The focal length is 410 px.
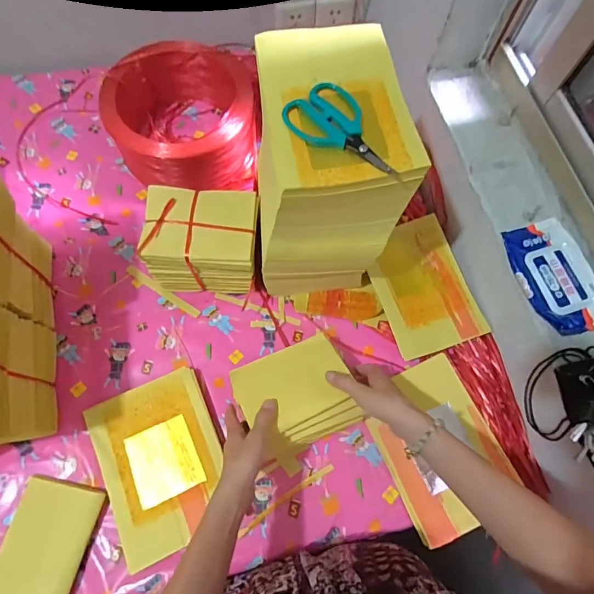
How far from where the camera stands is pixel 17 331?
55.7 centimetres

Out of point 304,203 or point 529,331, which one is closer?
point 304,203

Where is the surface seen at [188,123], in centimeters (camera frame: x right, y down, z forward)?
(-22.4, -35.8, 84.3)

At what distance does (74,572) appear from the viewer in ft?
1.776

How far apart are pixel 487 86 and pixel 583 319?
0.448 metres

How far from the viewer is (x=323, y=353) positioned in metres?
0.613

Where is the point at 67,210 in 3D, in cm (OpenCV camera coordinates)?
(-42.4, -15.9, 75.5)

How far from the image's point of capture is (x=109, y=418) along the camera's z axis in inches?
23.86

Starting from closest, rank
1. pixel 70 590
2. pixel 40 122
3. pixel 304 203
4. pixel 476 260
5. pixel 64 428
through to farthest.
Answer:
1. pixel 304 203
2. pixel 70 590
3. pixel 64 428
4. pixel 476 260
5. pixel 40 122

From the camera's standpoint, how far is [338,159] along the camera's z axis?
45.7 cm

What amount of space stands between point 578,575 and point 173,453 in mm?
477

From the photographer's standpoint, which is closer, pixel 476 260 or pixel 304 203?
pixel 304 203

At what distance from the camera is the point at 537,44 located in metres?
0.706

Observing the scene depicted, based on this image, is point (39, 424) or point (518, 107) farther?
point (518, 107)

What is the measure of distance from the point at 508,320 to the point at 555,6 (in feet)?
1.678

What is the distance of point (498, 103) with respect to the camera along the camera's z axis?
0.721 m

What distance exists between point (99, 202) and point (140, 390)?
37.7 cm

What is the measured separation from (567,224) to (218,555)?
64.1 centimetres

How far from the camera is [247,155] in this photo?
2.593 feet

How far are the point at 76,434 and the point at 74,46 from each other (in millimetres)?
977

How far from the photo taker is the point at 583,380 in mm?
494

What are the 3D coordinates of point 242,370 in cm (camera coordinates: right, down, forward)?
(-8.0, 10.8, 60.1)

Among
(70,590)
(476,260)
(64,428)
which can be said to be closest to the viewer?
(70,590)
